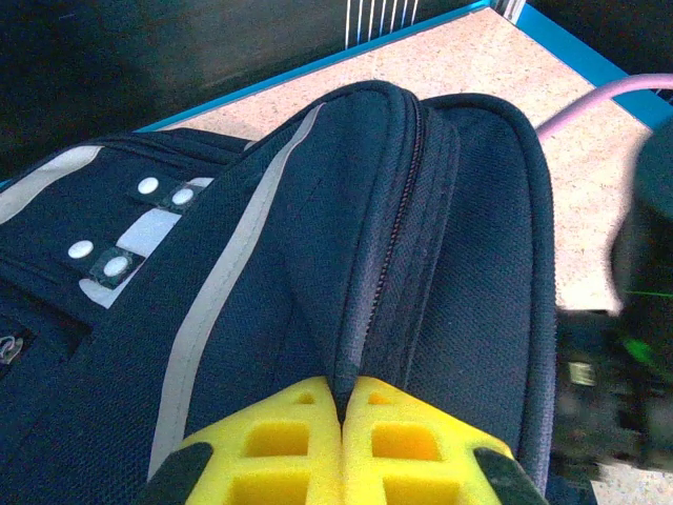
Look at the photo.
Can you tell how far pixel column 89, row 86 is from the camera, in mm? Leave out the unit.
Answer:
389
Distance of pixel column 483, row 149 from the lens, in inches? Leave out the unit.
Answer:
4.8
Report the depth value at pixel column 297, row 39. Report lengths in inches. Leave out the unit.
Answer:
19.0
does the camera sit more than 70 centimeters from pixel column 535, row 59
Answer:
no
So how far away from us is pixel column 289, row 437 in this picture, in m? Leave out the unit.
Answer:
0.071
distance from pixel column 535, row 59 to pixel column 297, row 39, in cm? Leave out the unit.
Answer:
31.2
